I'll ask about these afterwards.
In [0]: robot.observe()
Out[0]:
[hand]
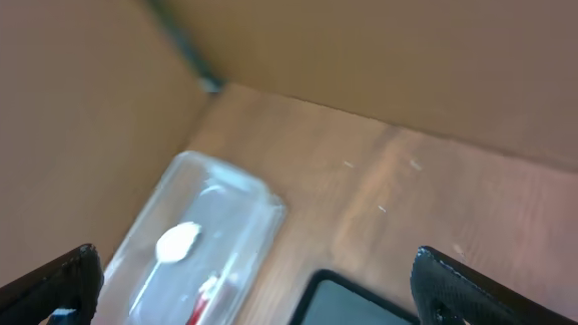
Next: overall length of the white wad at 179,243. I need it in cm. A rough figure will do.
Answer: My estimate is 9 cm.
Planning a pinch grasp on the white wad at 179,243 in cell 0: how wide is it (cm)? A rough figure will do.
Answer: Close to 5 cm.
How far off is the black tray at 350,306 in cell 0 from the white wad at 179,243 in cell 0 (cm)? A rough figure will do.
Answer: About 30 cm, straight-line.
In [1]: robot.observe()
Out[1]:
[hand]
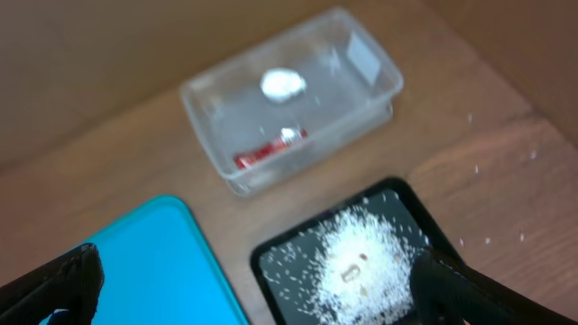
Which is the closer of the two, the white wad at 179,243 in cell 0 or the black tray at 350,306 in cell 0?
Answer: Going with the black tray.
